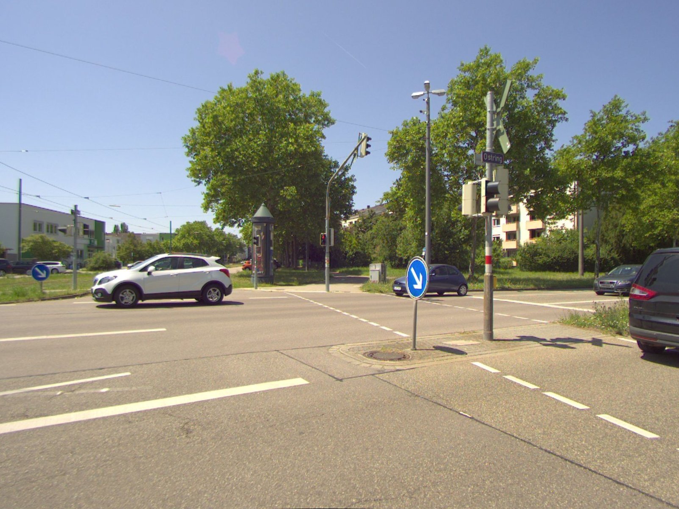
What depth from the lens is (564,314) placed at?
9633 mm

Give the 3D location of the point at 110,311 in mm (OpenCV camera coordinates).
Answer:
(-5834, 1401, 10485)

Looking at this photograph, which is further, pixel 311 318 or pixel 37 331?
pixel 311 318

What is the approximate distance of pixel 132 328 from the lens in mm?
7812

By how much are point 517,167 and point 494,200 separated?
1916 centimetres

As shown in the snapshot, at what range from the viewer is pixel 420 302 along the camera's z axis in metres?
13.1

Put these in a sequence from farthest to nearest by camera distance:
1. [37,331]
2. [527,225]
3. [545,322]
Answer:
[527,225]
[545,322]
[37,331]

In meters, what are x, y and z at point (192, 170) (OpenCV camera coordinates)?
(-10.94, -5.98, 30.86)

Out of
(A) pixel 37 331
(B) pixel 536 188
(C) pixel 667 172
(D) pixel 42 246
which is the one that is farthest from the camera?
(D) pixel 42 246

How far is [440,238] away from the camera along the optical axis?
150 feet

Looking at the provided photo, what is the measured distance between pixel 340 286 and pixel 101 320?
13.8m

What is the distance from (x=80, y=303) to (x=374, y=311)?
28.4 feet

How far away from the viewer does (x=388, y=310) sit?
11.0 meters

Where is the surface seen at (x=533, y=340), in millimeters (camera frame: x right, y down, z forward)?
(3290, 1412, 7174)

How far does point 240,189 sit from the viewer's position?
30671mm

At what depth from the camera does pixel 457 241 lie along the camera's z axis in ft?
151

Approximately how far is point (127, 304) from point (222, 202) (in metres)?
27.8

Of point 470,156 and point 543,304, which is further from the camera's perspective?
point 543,304

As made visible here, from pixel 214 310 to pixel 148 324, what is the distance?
8.31 ft

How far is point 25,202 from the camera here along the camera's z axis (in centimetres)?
6125

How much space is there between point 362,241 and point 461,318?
4823cm

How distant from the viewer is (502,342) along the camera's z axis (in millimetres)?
7055

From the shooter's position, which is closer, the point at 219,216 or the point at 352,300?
the point at 352,300
